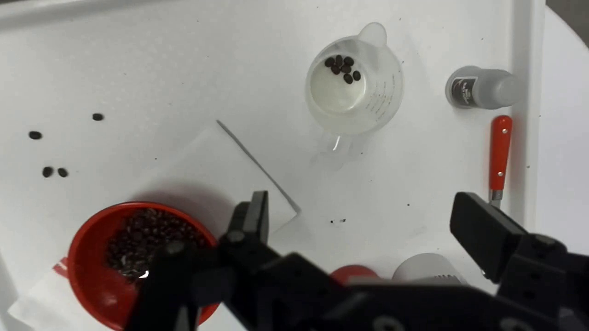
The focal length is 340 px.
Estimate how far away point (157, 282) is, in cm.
9.4
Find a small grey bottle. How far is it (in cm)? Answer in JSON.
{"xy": [487, 88], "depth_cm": 30.1}
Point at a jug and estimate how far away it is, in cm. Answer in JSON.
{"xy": [384, 103], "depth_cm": 35.3}
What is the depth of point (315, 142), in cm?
37.4
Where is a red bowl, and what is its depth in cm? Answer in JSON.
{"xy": [82, 262], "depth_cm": 35.0}
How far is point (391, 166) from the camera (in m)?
0.39
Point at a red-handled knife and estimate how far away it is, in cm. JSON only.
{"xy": [501, 145], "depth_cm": 37.3}
